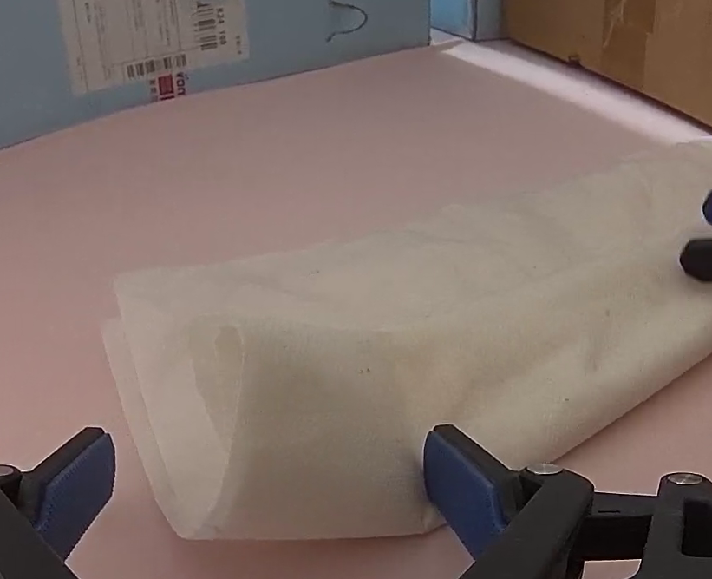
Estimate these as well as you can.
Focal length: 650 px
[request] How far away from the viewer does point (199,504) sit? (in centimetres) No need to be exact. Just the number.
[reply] 15
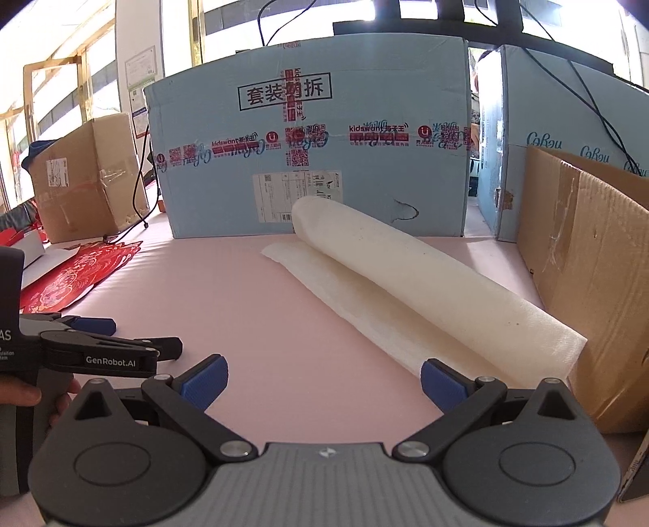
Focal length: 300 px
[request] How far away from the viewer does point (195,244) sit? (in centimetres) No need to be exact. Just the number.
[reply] 45
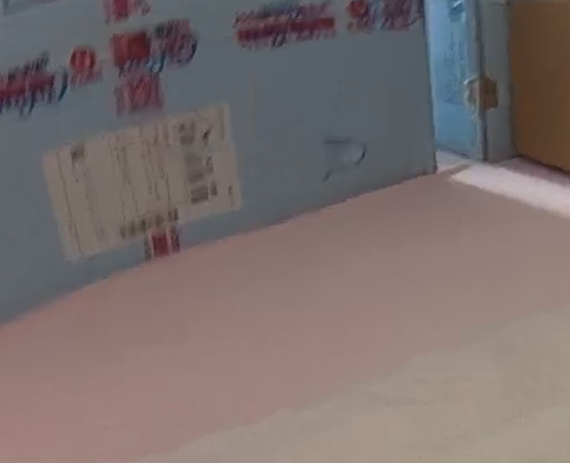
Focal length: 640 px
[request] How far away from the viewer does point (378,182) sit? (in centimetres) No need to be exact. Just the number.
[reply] 50
